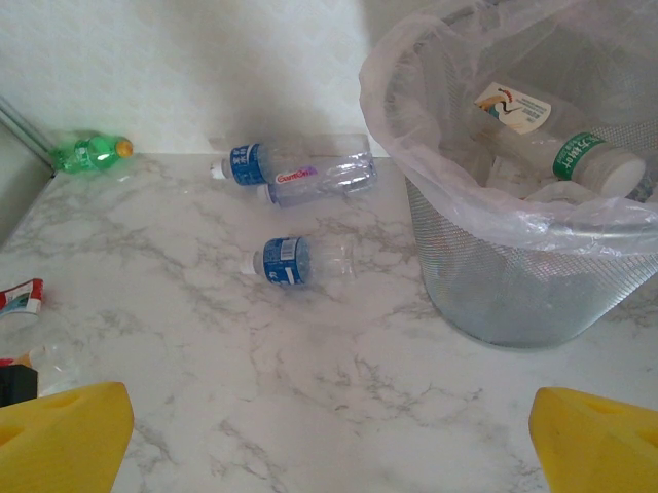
Query: I'd like the distance from the camera to the green bottle at pixel (93, 152). (Unit: cm) Number only.
Result: 75.6
Query: I'd like the distance from the camera to the spot at pixel (496, 413). (Unit: cm) Number only.
Result: 43.1
Query: I'd like the distance from the camera to the spot at pixel (174, 211). (Unit: cm) Number only.
Result: 69.6
Query: I'd like the distance from the camera to the spot at pixel (342, 370). (Unit: cm) Number only.
Result: 49.1
